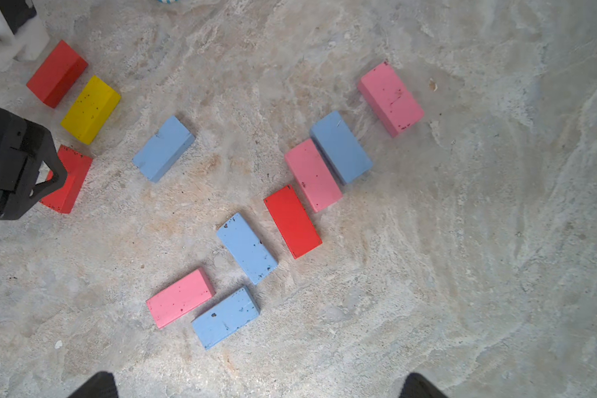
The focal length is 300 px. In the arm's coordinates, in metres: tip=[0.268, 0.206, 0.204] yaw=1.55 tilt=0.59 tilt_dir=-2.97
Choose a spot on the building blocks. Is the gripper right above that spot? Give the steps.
Building blocks: at (246, 247)
Where the gripper would land: (283, 294)
Error right in the picture ≈ -0.033 m
Error up in the picture ≈ 0.041 m
Picture right, in the arm's axes = (cos(yaw), sin(yaw)) = (cos(1.55), sin(1.55)) = (0.021, 1.000)
Picture up, in the arm's axes = (-sin(yaw), cos(yaw)) = (-1.000, 0.021)
Move = error right × picture right + error up × picture up = -0.033 × (0.021, 1.000) + 0.041 × (-1.000, 0.021) = (-0.042, -0.032) m
Target = tip + move = (0.268, 0.206) + (-0.042, -0.032) = (0.226, 0.174) m
Distance to move = √((-0.042)² + (-0.032)²) = 0.053 m
Lined up (within 0.02 m)? 0.053 ≥ 0.02, so no
